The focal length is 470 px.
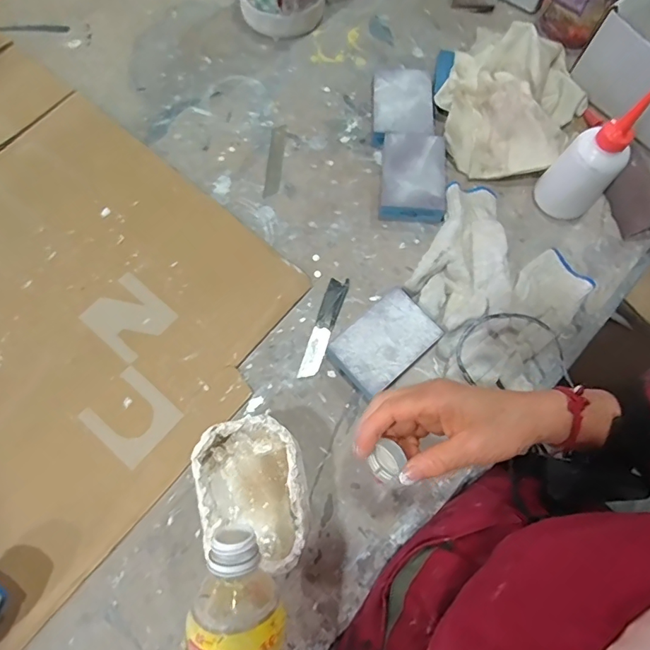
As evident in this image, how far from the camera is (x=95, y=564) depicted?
410 mm

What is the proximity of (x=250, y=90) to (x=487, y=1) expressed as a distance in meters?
0.353

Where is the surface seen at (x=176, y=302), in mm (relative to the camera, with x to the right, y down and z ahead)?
(-153, -24, 480)

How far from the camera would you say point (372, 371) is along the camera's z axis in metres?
0.446

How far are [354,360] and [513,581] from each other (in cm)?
24.6

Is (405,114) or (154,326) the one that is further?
(405,114)

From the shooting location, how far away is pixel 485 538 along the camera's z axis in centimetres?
35.8

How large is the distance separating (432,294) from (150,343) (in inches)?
11.44

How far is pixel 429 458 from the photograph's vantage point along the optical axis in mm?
316

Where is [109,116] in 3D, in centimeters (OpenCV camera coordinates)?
(-25.3, -24.6, 54.9)

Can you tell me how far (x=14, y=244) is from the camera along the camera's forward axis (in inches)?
19.56

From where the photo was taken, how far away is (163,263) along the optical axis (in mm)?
493

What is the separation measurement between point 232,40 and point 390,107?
0.754 feet

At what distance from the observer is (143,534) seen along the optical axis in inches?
16.59

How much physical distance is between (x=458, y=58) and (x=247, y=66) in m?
0.260

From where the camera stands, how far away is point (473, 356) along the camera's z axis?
45.2cm

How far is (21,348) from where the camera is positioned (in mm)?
463

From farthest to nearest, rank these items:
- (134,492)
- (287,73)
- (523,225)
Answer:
(287,73) → (523,225) → (134,492)

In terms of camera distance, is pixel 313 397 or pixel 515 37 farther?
pixel 515 37

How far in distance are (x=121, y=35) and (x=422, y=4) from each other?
15.79 inches

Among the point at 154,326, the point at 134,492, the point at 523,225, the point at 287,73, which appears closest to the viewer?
the point at 134,492

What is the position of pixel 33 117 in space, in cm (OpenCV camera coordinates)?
(-34.0, -24.2, 54.4)
